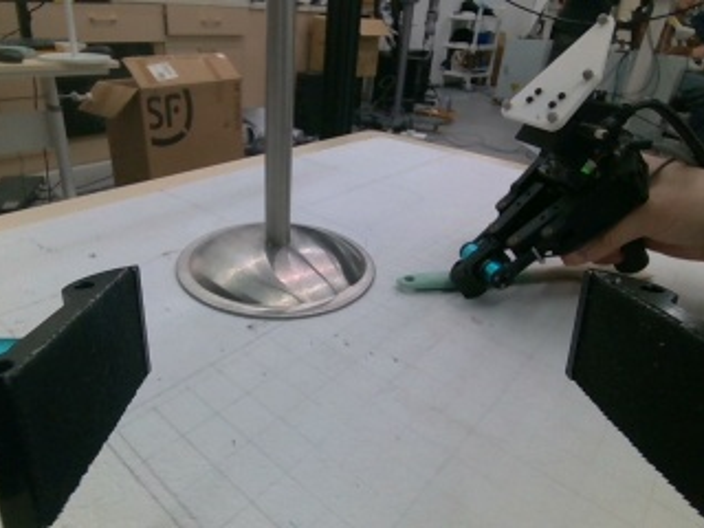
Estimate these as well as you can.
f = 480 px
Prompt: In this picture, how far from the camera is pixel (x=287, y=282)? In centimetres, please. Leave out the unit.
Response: 34.0

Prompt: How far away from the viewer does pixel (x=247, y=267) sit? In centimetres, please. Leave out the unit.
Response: 35.3

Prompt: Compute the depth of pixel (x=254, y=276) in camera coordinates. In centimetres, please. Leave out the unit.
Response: 34.2

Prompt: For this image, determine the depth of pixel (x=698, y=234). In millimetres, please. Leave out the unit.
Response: 325

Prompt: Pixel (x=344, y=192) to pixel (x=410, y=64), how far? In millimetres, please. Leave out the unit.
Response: 3807

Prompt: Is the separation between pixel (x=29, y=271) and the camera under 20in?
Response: Yes.

